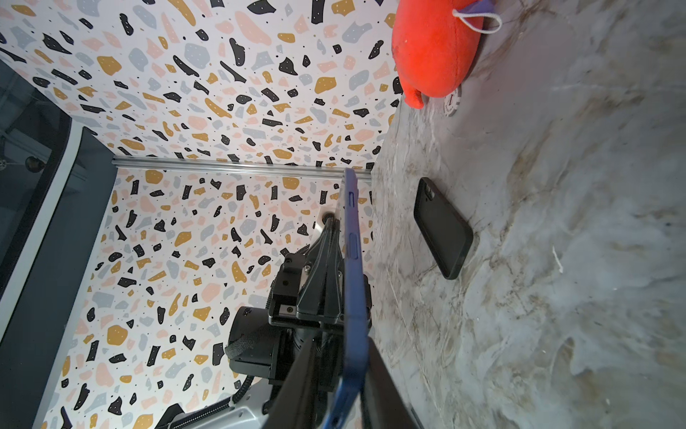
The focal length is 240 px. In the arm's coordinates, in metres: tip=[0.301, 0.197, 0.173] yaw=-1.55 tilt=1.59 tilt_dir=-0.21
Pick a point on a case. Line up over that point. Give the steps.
Case: at (353, 241)
Spot straight below the gripper: right of the picture
Error right in the picture: about 0.034 m, after correcting for the viewing angle (in raw pixels, the point is left of the landing spot)
Error up in the picture: about 0.022 m
Picture right, in the arm's axes = (cos(yaw), sin(yaw)) = (cos(-1.55), sin(-1.55)) = (0.021, -1.000)
Picture up, in the arm's axes = (-sin(yaw), cos(yaw)) = (1.000, 0.021)
Move = error right * picture right + error up * picture up = 0.034 * (0.021, -1.000) + 0.022 * (1.000, 0.021) = (0.023, -0.034) m
Goal = tip + move = (0.301, 0.197) + (0.023, -0.034) = (0.324, 0.163) m
Distance to move = sqrt(0.023^2 + (-0.034)^2) = 0.041 m
Lined up before moving (within 0.02 m)? 0.041 >= 0.02, so no
